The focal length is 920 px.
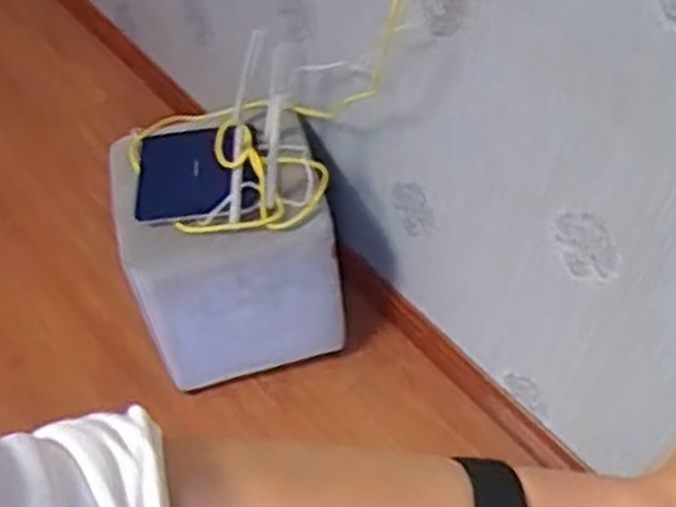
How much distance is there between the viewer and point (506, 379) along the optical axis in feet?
4.56

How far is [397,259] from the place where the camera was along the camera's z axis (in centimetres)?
144.7

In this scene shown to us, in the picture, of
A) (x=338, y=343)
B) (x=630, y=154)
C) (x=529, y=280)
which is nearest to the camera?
(x=630, y=154)

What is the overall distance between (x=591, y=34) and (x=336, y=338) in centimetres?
72.4

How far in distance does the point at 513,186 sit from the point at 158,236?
1.575 ft

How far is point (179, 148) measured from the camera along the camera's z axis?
4.395 ft

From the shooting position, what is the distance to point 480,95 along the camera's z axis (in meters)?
1.11

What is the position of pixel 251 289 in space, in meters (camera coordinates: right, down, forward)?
(-0.124, 0.051, 1.316)

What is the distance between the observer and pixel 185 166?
1.31m

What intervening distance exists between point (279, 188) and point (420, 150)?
0.20m

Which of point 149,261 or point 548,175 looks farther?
point 149,261

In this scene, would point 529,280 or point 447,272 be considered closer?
point 529,280

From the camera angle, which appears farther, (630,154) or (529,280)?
(529,280)

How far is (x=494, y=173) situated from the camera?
117.4 cm

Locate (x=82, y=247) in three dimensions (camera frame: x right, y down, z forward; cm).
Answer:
(-50.0, -1.1, 180.1)

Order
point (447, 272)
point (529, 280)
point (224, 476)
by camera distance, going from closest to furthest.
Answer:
point (224, 476) < point (529, 280) < point (447, 272)

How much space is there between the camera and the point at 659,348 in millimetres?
1064

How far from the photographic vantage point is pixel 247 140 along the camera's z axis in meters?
1.20

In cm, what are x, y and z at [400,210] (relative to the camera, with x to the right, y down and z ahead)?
(9.4, -6.6, 139.0)

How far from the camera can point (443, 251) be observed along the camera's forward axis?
134.7 centimetres

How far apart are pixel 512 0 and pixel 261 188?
0.43 m

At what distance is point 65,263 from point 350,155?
706 millimetres
